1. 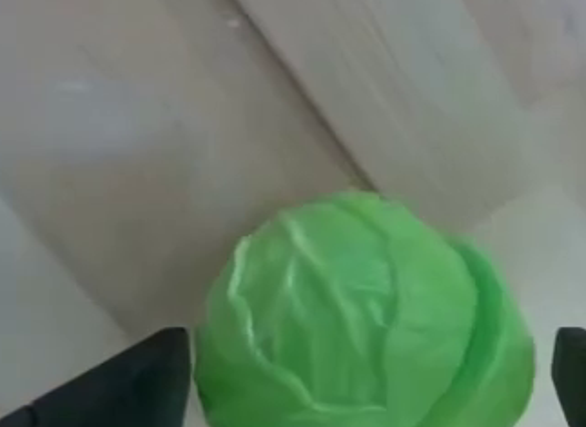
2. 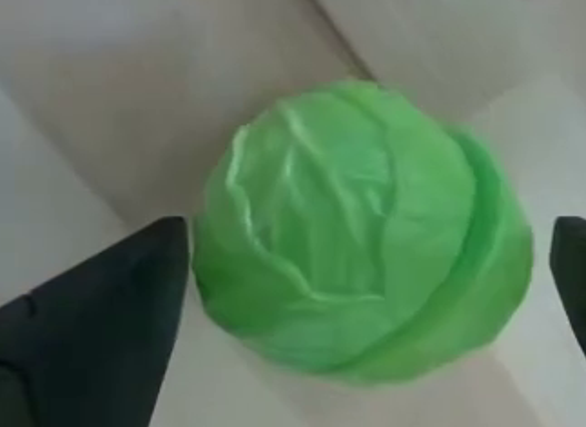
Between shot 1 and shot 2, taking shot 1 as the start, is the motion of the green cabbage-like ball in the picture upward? Yes.
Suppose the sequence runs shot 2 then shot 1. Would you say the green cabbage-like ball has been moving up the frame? No.
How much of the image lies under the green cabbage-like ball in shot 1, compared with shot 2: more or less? Less.
